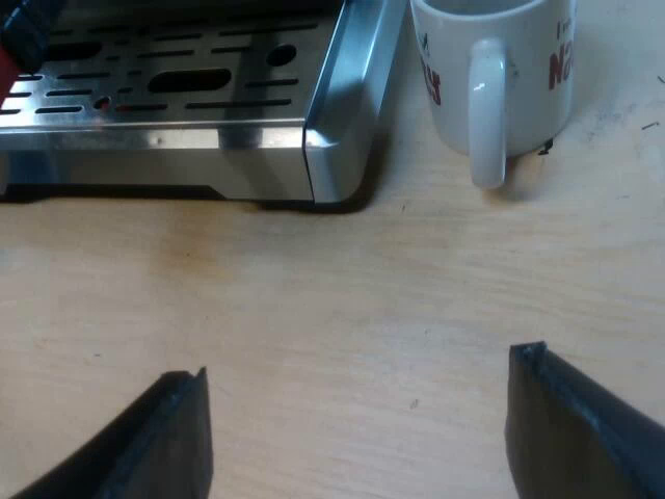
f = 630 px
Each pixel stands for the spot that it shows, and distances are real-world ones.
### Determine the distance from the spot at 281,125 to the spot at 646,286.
20.0 centimeters

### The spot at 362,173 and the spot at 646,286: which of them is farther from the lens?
the spot at 362,173

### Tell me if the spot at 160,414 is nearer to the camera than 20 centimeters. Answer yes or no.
yes

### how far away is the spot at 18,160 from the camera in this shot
40.5 centimeters

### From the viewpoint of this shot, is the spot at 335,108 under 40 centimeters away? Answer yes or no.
yes

